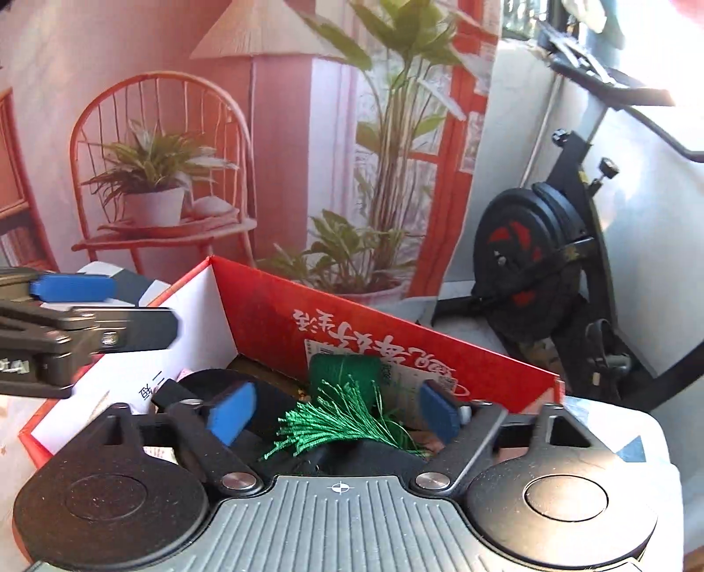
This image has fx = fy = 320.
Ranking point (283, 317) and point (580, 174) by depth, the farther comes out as point (580, 174).
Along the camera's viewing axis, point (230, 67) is 0.454 m out.
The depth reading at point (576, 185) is 0.620 m.
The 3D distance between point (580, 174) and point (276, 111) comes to 0.720 m.
